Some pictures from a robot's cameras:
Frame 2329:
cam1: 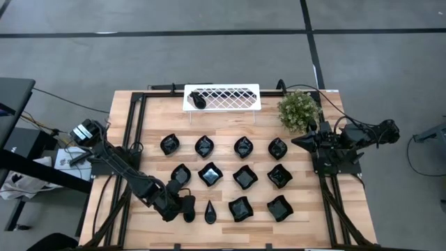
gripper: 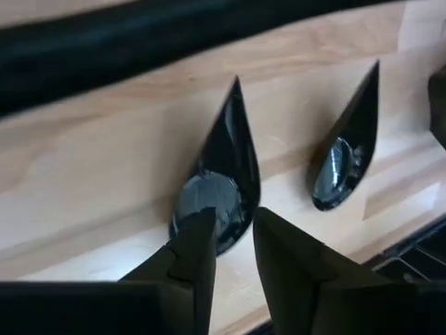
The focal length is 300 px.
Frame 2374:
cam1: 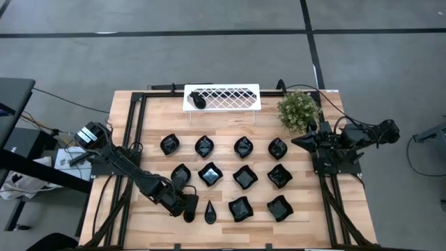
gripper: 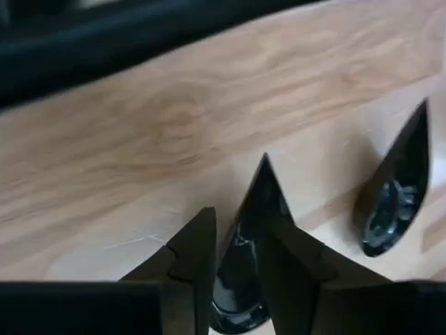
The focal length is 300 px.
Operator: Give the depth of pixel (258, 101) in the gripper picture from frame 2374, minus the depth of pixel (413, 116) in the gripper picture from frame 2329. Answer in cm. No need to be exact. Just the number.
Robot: -11
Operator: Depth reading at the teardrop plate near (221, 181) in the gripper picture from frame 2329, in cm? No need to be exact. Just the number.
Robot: 14
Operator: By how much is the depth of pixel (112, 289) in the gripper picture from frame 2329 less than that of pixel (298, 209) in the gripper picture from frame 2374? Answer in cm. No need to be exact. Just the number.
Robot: 11
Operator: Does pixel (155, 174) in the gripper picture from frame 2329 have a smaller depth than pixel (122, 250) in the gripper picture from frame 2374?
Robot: No.
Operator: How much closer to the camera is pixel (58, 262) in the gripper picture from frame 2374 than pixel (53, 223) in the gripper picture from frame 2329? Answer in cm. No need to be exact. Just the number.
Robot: 2
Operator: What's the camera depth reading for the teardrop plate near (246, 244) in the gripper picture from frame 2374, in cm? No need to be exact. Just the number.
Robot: 13
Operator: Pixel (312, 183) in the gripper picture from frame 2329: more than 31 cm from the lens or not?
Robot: No.
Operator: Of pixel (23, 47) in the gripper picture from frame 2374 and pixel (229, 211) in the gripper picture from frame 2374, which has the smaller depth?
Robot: pixel (23, 47) in the gripper picture from frame 2374
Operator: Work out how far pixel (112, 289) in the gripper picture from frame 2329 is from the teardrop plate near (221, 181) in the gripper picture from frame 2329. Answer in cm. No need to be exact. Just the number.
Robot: 11
